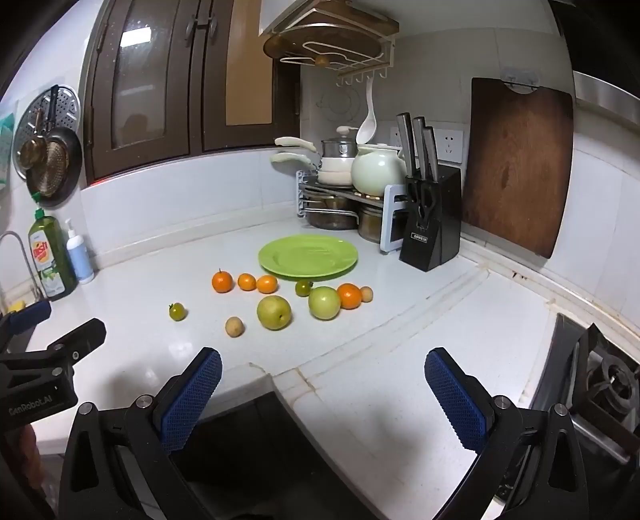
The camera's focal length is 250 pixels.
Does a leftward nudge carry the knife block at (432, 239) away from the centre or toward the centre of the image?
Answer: toward the centre
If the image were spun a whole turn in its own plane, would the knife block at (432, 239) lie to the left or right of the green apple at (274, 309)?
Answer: right
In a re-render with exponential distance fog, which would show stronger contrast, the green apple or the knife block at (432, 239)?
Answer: the green apple
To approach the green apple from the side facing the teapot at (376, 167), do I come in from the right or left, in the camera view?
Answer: right
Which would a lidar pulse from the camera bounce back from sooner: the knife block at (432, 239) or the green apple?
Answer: the green apple
